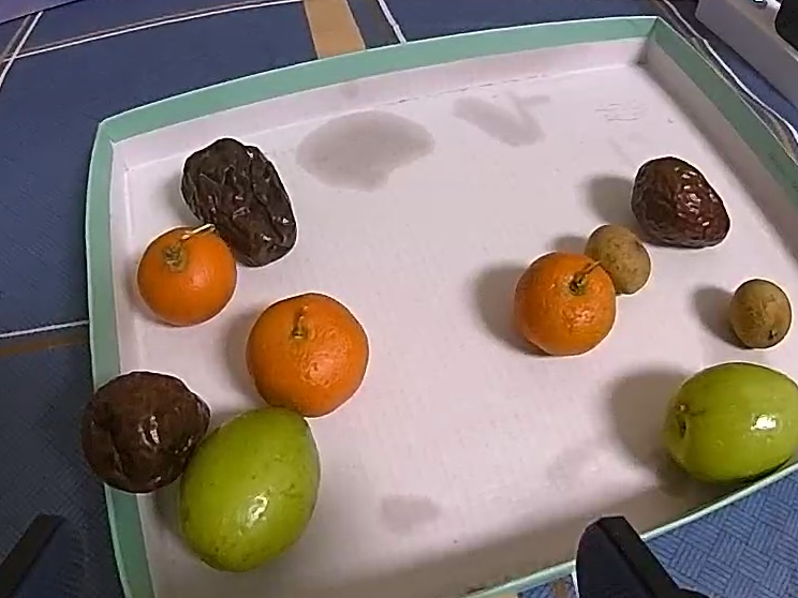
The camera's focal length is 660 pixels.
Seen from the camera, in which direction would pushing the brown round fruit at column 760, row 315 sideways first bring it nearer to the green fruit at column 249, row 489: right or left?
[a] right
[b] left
b
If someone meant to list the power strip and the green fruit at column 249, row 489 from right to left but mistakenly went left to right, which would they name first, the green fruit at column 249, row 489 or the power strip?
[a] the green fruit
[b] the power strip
a
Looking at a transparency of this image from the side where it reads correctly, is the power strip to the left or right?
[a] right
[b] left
a
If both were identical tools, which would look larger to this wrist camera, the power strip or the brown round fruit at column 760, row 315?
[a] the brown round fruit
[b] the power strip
a
